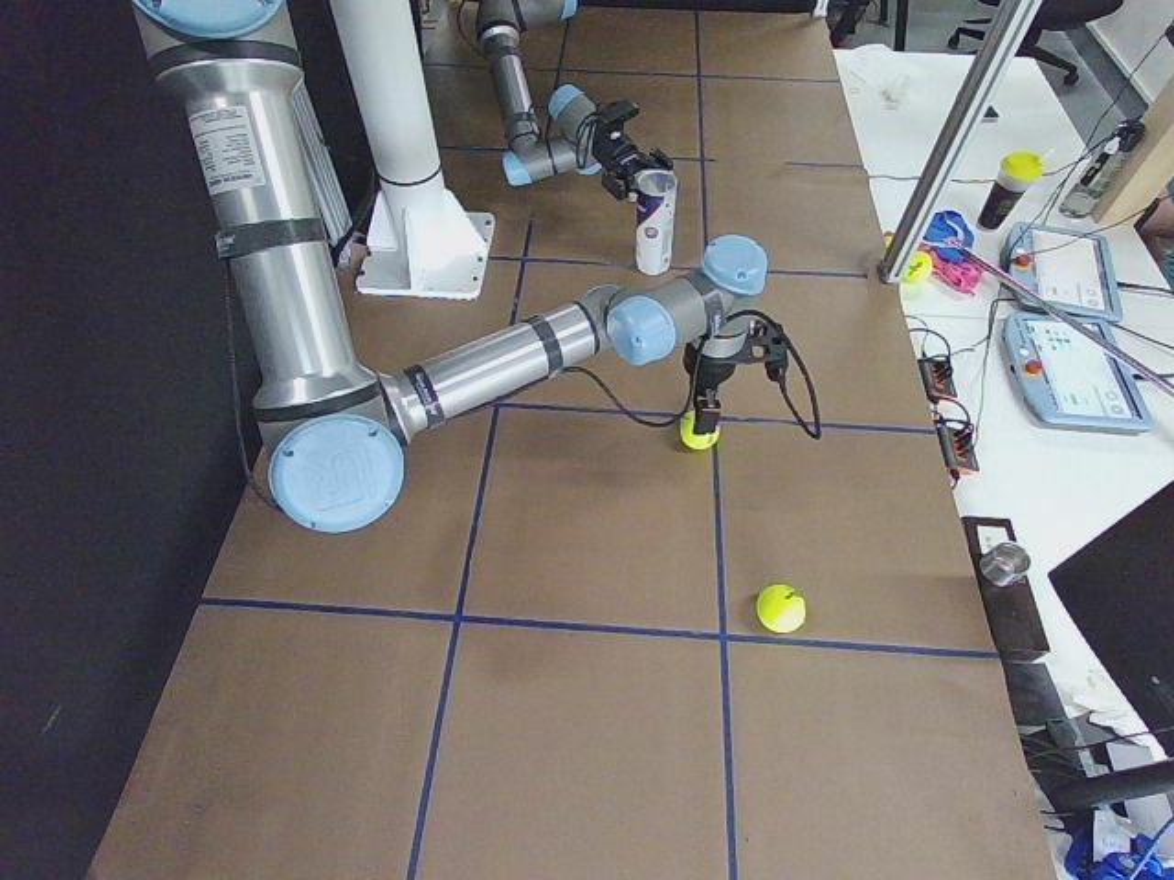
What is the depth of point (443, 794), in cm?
88.8
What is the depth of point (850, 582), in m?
1.056
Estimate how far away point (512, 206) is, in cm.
158.4
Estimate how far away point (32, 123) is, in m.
0.739
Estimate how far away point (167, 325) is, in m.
1.022
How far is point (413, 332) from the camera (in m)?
1.356
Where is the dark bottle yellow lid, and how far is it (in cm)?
(1017, 167), 156.0 cm
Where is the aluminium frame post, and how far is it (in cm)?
(1004, 50), 103.7 cm
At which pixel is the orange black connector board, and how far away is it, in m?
(954, 429), 1.294 m
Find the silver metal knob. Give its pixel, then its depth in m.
(1002, 565), 1.079 m
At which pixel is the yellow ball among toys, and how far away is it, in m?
(918, 268), 1.546 m
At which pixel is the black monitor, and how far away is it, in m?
(1114, 589), 0.897 m
